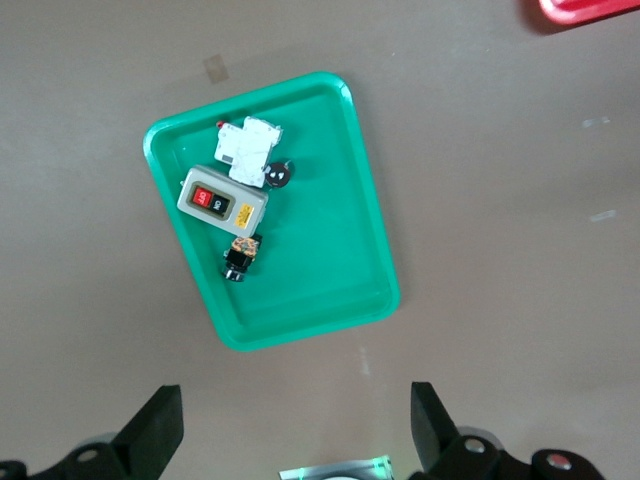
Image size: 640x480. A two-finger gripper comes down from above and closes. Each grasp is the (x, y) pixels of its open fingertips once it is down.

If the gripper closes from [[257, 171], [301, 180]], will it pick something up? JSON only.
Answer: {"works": true}

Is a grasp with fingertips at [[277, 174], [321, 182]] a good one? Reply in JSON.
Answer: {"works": false, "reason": "finger_hits_object"}

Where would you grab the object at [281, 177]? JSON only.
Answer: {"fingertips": [[265, 158], [295, 185]]}

